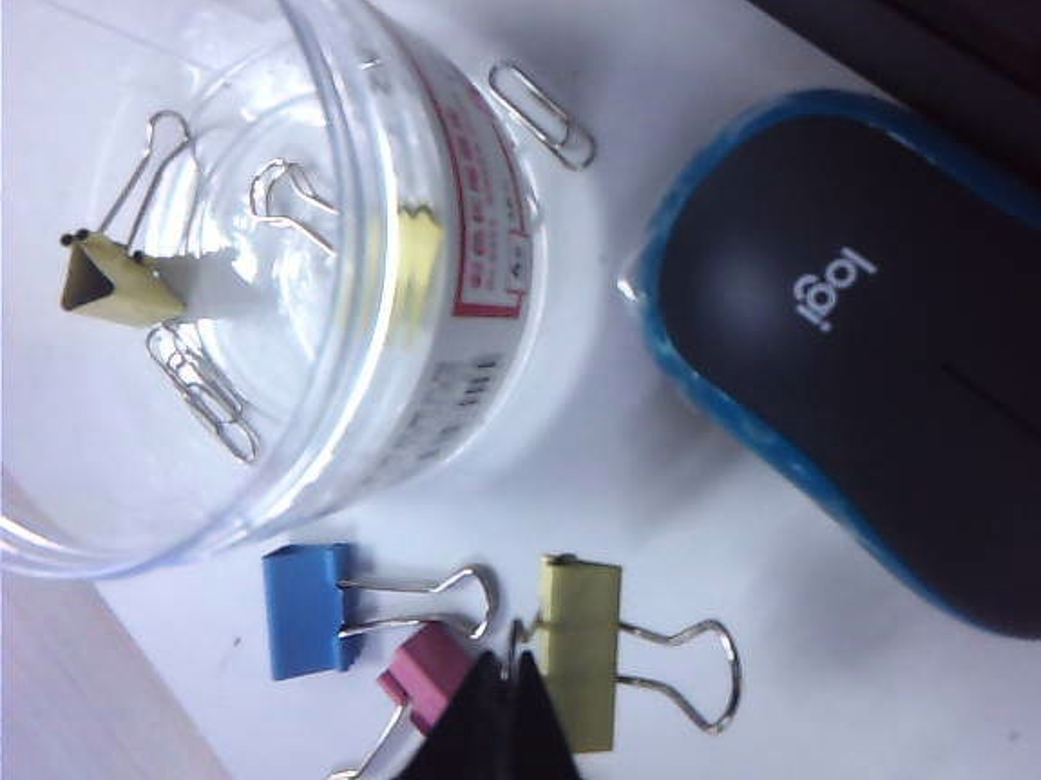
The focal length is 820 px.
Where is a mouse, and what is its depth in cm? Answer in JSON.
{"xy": [902, 326], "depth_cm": 10.9}
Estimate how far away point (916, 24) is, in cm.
12.5
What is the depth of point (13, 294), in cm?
20.3
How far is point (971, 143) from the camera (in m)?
0.126
